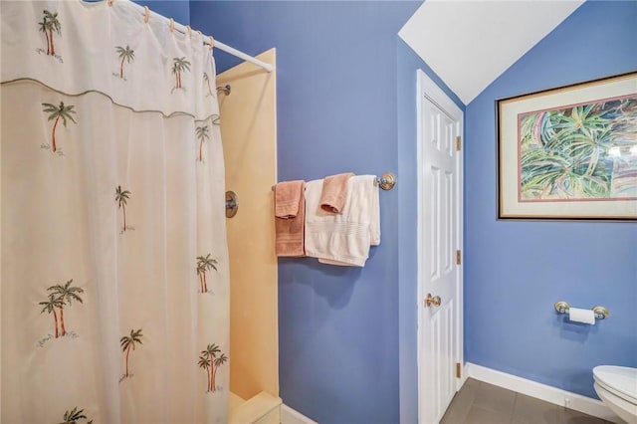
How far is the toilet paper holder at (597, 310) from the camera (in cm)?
152.5
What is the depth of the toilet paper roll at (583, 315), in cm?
153.2
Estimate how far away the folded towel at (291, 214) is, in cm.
141.4
